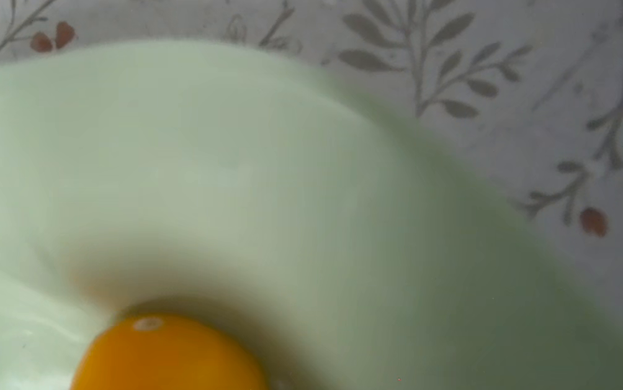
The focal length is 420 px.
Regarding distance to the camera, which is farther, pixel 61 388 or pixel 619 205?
pixel 619 205

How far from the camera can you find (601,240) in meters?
0.116

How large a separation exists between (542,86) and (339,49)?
44mm

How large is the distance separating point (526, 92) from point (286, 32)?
0.055 meters

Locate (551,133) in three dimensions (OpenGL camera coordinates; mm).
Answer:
(50, 12, -114)

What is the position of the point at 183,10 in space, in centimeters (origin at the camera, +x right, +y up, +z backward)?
(-3.2, 4.4, -10.2)

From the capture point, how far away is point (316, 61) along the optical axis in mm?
107

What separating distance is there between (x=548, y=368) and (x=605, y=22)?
72 millimetres

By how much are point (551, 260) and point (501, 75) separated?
0.040 meters

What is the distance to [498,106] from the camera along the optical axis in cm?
11.3

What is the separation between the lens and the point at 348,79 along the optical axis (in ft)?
0.355

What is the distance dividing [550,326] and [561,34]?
0.061 metres

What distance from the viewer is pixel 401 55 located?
11.0cm

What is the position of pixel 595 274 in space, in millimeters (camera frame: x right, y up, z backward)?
(59, -17, -116)

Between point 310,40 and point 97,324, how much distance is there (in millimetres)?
84

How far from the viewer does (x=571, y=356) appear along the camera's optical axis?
11.5 centimetres

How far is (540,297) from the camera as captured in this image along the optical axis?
114mm

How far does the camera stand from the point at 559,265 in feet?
0.376

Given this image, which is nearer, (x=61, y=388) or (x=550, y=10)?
(x=61, y=388)

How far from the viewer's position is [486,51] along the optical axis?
11.2 centimetres
